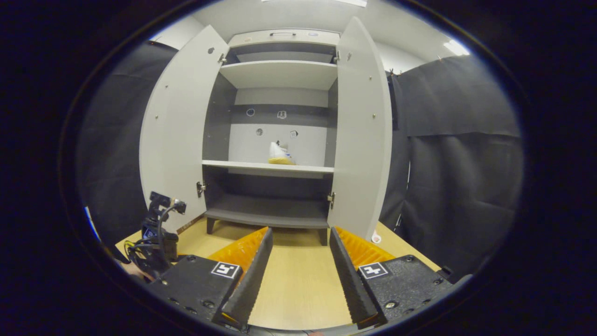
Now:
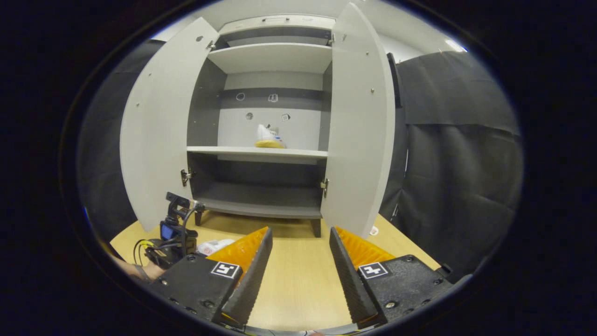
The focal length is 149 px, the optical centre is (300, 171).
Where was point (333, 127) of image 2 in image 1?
[339, 145]
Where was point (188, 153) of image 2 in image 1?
[203, 166]
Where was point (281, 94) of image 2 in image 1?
[289, 110]
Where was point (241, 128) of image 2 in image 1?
[252, 144]
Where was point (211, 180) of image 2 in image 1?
[222, 192]
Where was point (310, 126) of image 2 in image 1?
[317, 143]
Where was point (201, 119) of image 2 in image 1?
[214, 134]
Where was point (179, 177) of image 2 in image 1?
[194, 189]
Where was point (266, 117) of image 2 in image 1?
[275, 133]
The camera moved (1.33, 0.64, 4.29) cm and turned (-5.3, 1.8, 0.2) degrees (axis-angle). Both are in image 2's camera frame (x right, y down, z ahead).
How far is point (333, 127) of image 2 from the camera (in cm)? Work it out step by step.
Same point in image 1: (339, 145)
Lens distortion: too large to triangulate
Depth by eye ~ 36.7 cm
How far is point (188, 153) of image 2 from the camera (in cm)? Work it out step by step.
Same point in image 1: (203, 166)
Lens distortion: too large to triangulate
Depth by eye ~ 39.3 cm
